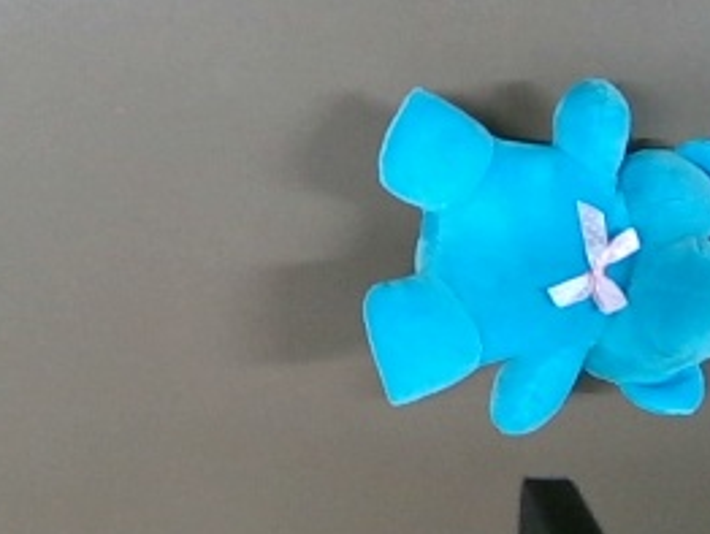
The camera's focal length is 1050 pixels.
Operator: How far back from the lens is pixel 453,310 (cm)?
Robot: 51.7 cm.
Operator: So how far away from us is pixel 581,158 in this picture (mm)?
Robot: 526 mm.
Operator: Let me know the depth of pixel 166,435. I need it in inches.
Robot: 23.0 in.
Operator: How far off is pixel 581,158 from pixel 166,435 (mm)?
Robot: 266 mm.
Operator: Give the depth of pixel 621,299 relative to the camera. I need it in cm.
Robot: 53.1 cm.
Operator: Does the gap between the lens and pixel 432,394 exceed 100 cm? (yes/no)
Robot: No.
